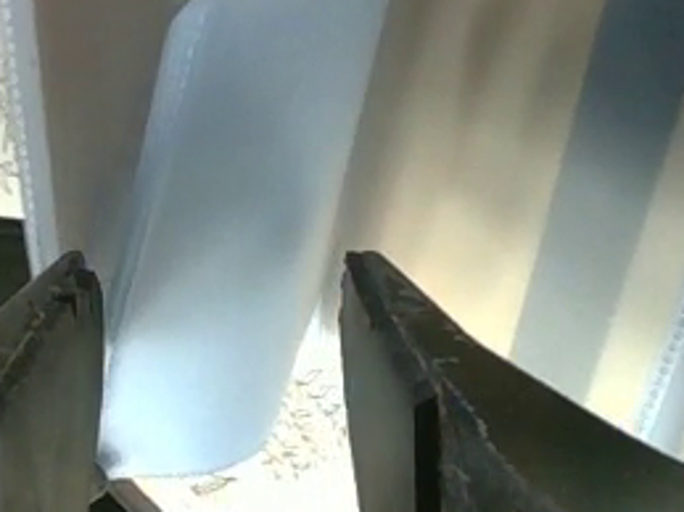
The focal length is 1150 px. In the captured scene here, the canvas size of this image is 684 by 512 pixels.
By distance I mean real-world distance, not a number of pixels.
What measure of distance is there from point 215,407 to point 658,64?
7.8 cm

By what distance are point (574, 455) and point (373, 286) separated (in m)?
0.048

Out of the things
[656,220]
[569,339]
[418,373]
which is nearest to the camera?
[418,373]

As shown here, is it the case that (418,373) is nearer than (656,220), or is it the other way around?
(418,373)

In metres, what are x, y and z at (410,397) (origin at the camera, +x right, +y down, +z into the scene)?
(0.005, 0.011, 0.097)

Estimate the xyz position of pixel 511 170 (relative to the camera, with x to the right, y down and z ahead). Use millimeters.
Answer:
(24, -13, 168)

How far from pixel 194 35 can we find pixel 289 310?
5.1 cm

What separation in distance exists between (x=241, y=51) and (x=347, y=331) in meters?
0.036

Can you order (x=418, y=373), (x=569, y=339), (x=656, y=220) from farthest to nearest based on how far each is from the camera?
(x=569, y=339) > (x=656, y=220) > (x=418, y=373)

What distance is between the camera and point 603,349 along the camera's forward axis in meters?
0.169

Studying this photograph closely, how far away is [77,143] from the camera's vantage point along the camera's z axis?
135 mm

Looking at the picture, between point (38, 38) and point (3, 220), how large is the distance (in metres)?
0.080

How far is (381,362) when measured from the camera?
11.2 cm

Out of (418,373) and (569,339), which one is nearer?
(418,373)

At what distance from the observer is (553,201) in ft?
0.540

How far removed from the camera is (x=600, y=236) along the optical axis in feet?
0.527

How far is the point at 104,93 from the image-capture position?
0.441 feet

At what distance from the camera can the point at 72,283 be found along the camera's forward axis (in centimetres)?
13.0

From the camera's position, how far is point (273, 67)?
13.6cm

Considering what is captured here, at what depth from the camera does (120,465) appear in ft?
0.558

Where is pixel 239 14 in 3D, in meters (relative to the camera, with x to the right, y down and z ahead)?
(-0.012, -0.028, 0.128)

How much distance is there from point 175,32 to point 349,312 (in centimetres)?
3.9
